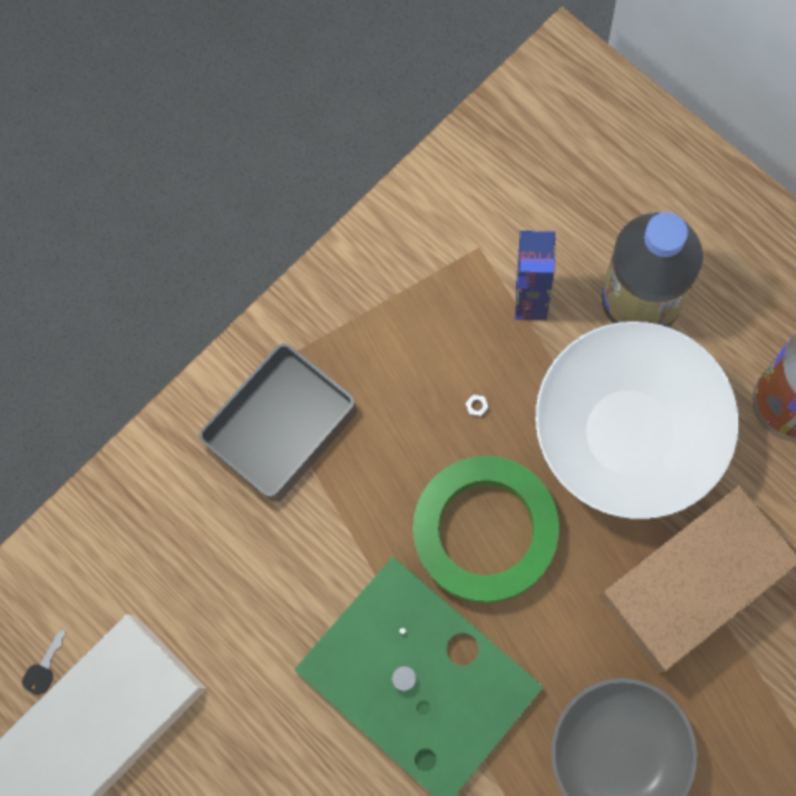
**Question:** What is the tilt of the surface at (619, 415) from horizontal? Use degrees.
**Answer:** 0 deg

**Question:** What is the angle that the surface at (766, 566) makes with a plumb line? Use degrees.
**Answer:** 90 deg

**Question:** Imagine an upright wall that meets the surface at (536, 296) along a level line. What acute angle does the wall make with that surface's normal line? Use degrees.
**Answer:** 90 deg

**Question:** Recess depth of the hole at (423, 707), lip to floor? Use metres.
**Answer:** 0.005 meters

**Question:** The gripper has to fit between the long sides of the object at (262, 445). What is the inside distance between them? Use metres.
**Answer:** 0.077 meters

